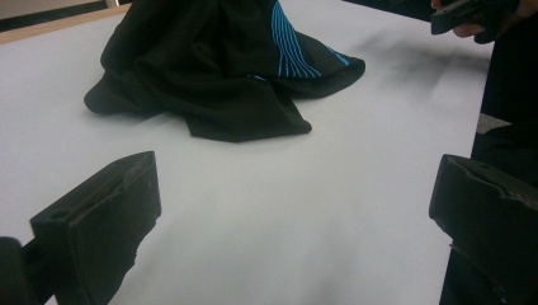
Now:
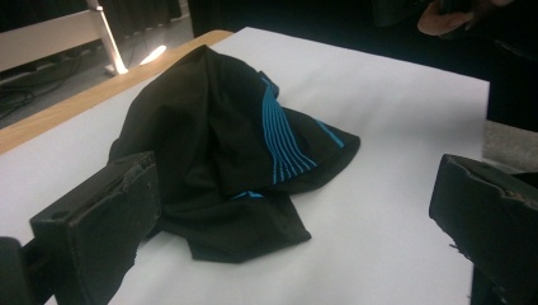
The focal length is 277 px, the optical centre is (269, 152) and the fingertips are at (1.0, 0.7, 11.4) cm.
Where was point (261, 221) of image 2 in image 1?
[265, 101]
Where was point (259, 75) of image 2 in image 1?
out of view
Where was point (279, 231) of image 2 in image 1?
[282, 113]
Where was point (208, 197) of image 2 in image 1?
[212, 75]
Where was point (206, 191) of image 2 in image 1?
[209, 70]
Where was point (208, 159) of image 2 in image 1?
[215, 43]
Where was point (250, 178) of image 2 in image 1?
[256, 63]
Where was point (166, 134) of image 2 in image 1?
[176, 5]
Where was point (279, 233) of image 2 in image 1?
[282, 114]
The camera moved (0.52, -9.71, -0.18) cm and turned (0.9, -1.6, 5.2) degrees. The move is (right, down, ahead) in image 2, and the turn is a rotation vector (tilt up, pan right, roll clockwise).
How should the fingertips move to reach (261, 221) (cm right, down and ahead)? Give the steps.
Same point in image 1: (265, 101)
Lens distortion: small
Without the rotation = (265, 101) rotated by (-0.9, 1.6, -5.2) degrees = (268, 106)
Disparity in y = 106 - 221 = -115 px
Pixels from centre = 106 - 152 = -46 px
Depth = (focal length * move down - pixels from centre * move ahead) / disparity = (277 * (-9.71) - (-46) * (-0.18)) / (-115) = (-2689.67 - 8.28) / (-115) = -2697.95 / (-115) = 23.5 cm
Right of the camera = (x - centre x) * depth / focal length = (261 - 269) * 23.5 / 277 = -0.7 cm
Down from the camera = (y - centre y) * depth / focal length = (221 - 152) * 23.5 / 277 = 5.9 cm
From the fingertips = (right, down, depth) - fingertips = (-0.7, 5.9, 23.5) - (1.0, 0.7, 11.4) = (-1.7, 5.2, 12.1) cm
Between the fingers? no
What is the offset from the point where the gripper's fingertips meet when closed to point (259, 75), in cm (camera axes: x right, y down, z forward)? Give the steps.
Same point in image 1: out of view, so can't triangulate
Depth by eye ~ 32.0 cm
Right of the camera = (x - centre x) * depth / focal length = (259 - 269) * 32.0 / 277 = -1.2 cm
Down from the camera = (y - centre y) * depth / focal length = (75 - 152) * 32.0 / 277 = -8.9 cm
From the fingertips = (right, down, depth) - fingertips = (-1.2, -8.9, 32.0) - (1.0, 0.7, 11.4) = (-2.2, -9.6, 20.6) cm
Between the fingers? no
